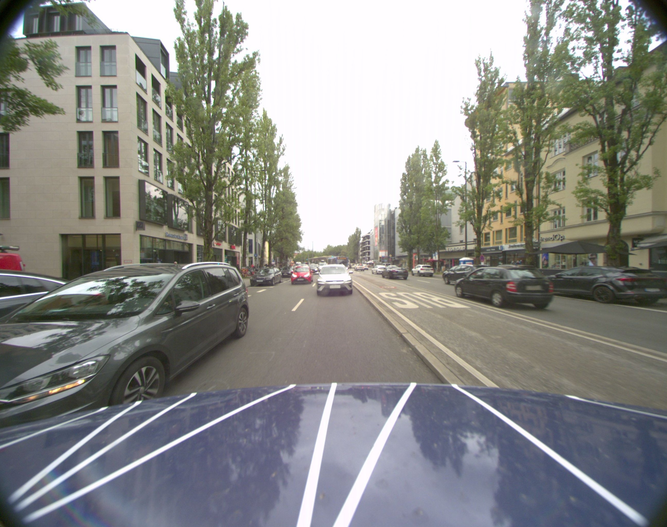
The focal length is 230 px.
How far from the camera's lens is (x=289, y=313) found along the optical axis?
8185 mm

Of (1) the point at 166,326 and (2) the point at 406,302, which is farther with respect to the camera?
(2) the point at 406,302

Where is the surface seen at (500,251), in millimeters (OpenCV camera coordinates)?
(22588, -2063, 31889)

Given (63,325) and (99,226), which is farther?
(99,226)

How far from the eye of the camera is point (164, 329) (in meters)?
2.81

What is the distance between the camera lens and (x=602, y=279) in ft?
30.9

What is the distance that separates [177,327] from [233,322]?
173cm

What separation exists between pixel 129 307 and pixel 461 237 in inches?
2255

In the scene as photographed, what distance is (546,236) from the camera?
24.8 metres

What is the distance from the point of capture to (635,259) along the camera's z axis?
57.2 ft

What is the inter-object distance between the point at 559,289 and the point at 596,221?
67.2 ft

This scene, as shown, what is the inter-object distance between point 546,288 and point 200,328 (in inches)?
338

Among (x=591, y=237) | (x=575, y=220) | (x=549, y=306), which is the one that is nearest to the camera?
(x=549, y=306)

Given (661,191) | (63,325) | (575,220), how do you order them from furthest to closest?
(575,220) → (661,191) → (63,325)

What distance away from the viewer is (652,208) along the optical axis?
15885 millimetres

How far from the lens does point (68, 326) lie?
261 centimetres

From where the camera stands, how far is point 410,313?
7.31m

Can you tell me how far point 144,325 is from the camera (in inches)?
103

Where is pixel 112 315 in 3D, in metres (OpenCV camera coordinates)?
(-3.42, 0.76, 3.59)

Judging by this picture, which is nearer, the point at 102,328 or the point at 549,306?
the point at 102,328

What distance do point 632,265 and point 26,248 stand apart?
45.9 m

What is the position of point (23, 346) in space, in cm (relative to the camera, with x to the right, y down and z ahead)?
(-301, 77, 226)

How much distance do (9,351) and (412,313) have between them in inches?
295
